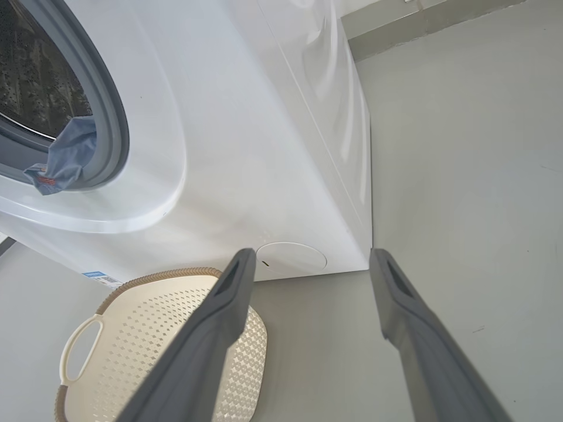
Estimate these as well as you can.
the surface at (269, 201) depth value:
333 millimetres
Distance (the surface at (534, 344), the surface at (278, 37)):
417 millimetres
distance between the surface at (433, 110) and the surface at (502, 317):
428 millimetres
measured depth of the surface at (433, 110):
574 millimetres
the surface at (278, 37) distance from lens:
242 millimetres
